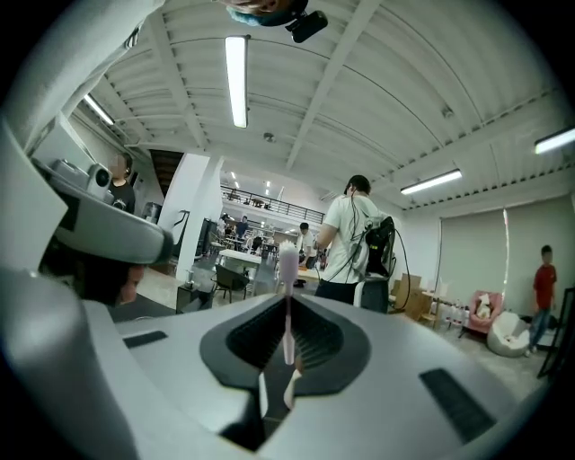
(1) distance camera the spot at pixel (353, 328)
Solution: ~2.3in
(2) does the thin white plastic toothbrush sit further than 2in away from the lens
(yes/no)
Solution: yes
